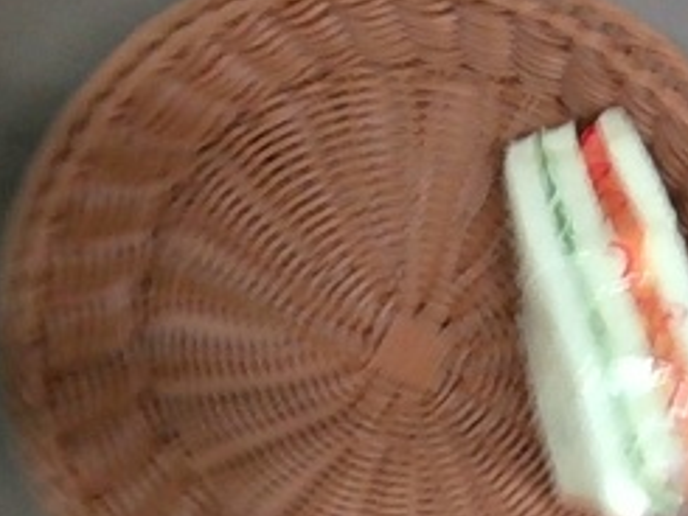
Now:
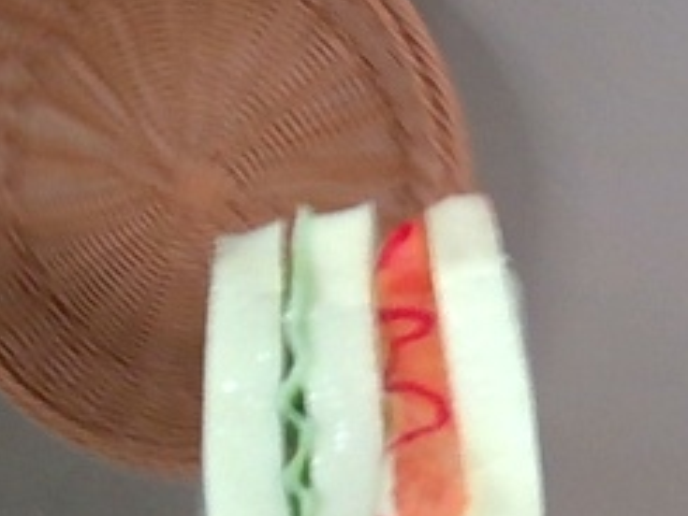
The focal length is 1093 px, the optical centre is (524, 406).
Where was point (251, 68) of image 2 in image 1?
[493, 200]
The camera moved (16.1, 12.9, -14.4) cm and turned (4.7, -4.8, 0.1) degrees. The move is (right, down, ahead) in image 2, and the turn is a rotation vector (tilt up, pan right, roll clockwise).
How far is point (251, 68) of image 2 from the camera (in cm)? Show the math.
Match in image 1: (493, 200)
Lens distortion: small
Corrected for the turn = (493, 200) rotated by (-4.7, 4.8, -0.1) degrees = (584, 291)
Disparity in x = 584 - 251 = 333 px
Pixels from centre = 584 - 524 = 60 px
Depth = (focal length * move right - pixels from centre * move ahead) / disparity = (1093 * 16.1 - 60 * (-14.4)) / 333 = (17597.3 - (-864)) / 333 = 18461.3 / 333 = 55.4 cm
